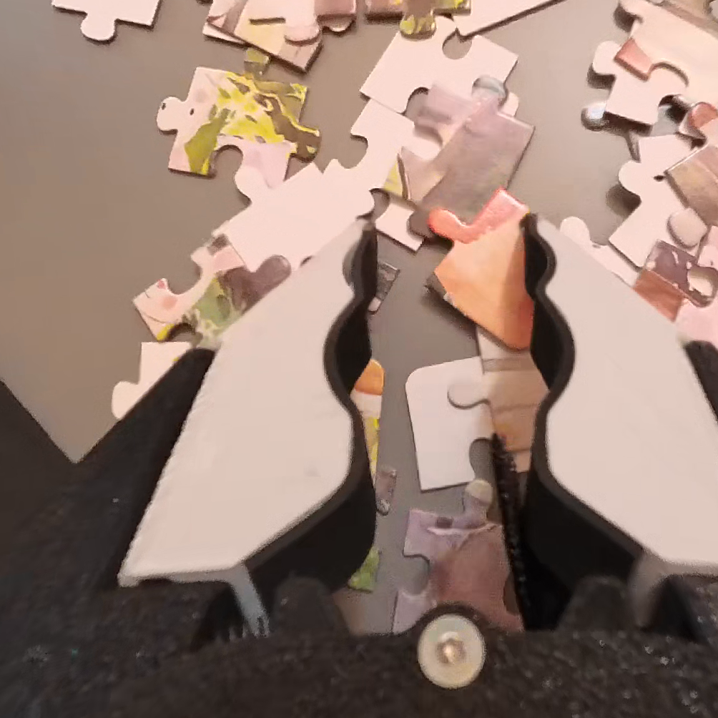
Does point <24, 399> fall at a range of less than 0.4 metres from the camera?
Answer: Yes
point <473, 518> or point <40, 291> nearer to camera
Answer: Point <473, 518>
If you stretched a string from point <686, 526> straight to point <40, 291>, how long would it be?
Answer: 0.175 metres
